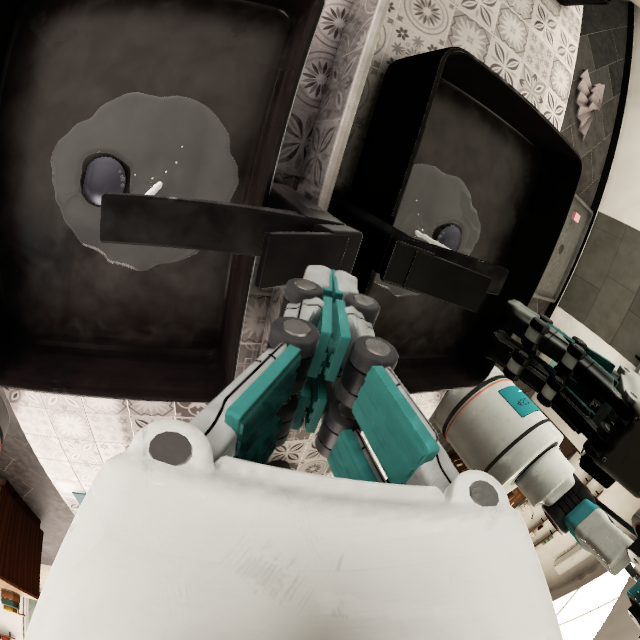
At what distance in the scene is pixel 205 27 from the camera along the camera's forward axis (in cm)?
25.4

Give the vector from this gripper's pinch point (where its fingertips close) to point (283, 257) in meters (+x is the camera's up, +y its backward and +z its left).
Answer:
(0.042, -0.044, 0.022)

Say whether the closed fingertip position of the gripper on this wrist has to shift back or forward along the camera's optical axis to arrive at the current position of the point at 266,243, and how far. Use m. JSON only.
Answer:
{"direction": "forward", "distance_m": 0.031}

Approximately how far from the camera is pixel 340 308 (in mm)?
116

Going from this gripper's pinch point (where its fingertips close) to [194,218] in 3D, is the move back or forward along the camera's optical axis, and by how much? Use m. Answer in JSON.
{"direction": "forward", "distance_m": 0.064}

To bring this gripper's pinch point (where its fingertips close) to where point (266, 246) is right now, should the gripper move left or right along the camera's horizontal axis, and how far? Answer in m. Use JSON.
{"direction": "left", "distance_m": 0.031}

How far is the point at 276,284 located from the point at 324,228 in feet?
0.190

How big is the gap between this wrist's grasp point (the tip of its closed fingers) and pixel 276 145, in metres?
0.222

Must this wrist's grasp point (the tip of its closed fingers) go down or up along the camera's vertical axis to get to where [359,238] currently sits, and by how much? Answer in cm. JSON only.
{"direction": "up", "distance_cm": 6.8}

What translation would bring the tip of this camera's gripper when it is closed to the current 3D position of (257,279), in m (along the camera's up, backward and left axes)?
(0.028, -0.042, 0.038)

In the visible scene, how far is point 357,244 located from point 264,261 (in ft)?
0.302

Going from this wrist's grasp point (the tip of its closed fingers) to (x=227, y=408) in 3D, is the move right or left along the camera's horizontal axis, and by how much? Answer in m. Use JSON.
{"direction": "left", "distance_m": 0.019}

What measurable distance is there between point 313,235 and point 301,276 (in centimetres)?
2.9

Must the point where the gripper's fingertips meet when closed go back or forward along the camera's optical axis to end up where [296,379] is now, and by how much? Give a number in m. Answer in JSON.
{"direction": "back", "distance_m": 0.054}

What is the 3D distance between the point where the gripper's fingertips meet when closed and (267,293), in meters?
0.385

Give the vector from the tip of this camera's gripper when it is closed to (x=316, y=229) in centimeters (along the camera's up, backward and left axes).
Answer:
(7.0, -7.8, 0.2)

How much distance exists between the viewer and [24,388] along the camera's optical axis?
0.307 m

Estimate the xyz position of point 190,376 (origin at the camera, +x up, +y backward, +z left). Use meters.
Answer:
(-0.086, -0.451, 0.196)

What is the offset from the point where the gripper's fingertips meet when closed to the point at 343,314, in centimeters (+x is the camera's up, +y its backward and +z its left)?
(0.5, 3.6, -0.9)

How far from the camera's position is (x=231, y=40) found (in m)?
0.275
